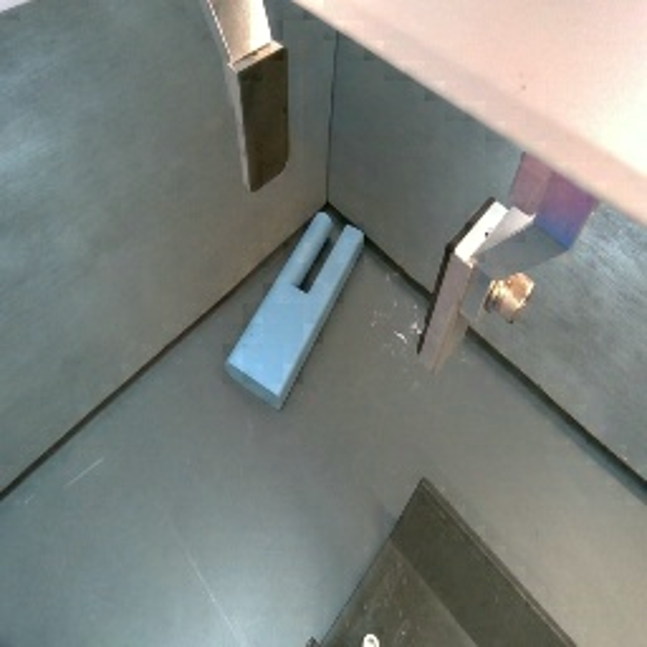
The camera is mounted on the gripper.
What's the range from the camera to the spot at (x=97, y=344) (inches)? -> Close to 12.0 in.
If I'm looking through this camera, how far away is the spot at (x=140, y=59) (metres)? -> The depth is 0.312 m.
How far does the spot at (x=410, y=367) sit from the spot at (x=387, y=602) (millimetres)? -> ~138 mm
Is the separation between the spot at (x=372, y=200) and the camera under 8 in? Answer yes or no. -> No.
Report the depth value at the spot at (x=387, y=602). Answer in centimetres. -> That's 24.6 cm.
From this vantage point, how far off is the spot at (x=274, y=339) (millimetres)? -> The camera is 320 mm from the spot at (x=274, y=339).
